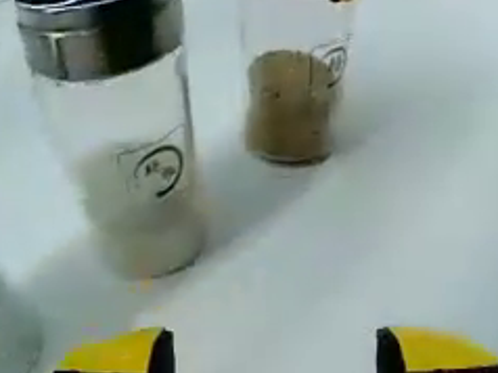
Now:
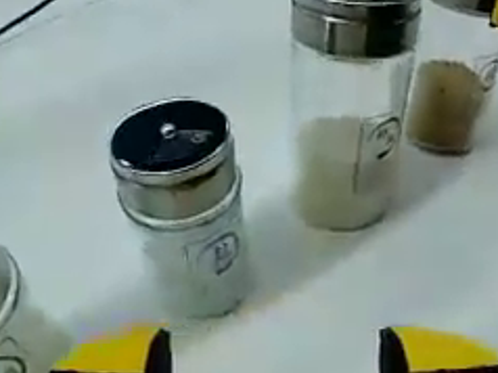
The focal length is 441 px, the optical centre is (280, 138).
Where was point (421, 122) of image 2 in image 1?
[258, 130]
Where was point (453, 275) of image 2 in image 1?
[290, 327]
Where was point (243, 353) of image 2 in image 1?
out of view
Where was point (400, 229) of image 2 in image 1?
[225, 270]
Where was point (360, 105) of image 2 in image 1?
[121, 135]
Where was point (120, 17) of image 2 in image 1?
out of view
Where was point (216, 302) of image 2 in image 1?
out of view
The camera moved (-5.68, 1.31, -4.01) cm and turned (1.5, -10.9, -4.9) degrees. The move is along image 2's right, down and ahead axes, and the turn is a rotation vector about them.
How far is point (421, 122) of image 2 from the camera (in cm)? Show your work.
Same point in image 1: (258, 130)
Lens distortion: too large to triangulate
Depth ≈ 26.9 cm
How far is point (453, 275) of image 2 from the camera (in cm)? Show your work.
Same point in image 1: (290, 327)
Lens distortion: too large to triangulate
Depth ≈ 19.8 cm
